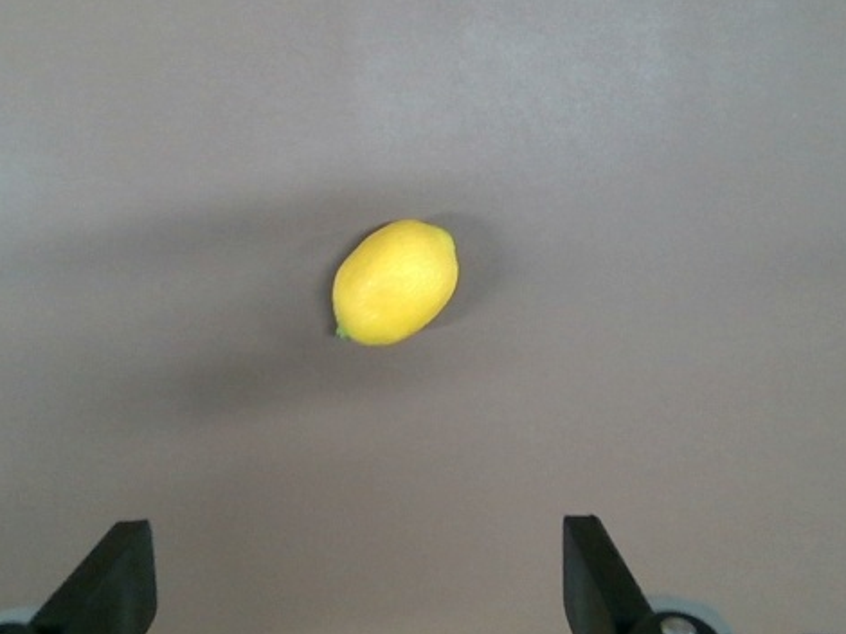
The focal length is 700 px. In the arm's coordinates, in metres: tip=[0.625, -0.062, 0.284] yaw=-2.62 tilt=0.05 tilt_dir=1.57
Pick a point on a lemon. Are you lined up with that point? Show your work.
Lemon: pixel (395, 280)
Spot straight below the gripper: (393, 313)
Gap right in the image ≈ 0.001 m
Gap up in the image ≈ 0.019 m
Image right, in the arm's axes = (cos(yaw), sin(yaw)) = (cos(-2.62), sin(-2.62)) = (-0.867, -0.498)
Image up, in the arm's axes = (-sin(yaw), cos(yaw)) = (0.498, -0.867)
Move = gap right × image right + gap up × image up = 0.001 × (-0.867, -0.498) + 0.019 × (0.498, -0.867) = (0.009, -0.017) m
Goal = tip + move = (0.625, -0.062) + (0.009, -0.017) = (0.634, -0.079) m
Distance to move = √(0.009² + (-0.017)²) = 0.019 m
Lined up (within 0.02 m)? 0.019 < 0.02, so yes
